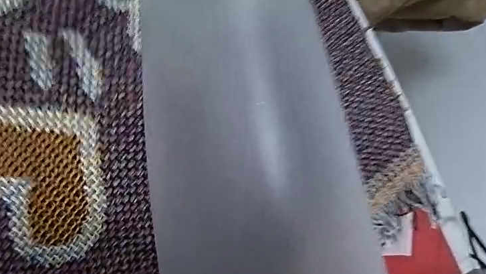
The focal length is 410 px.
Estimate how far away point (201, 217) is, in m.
0.107
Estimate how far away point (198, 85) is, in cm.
11.2
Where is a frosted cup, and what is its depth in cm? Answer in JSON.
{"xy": [267, 198], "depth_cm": 10.7}
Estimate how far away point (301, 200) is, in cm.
10.9
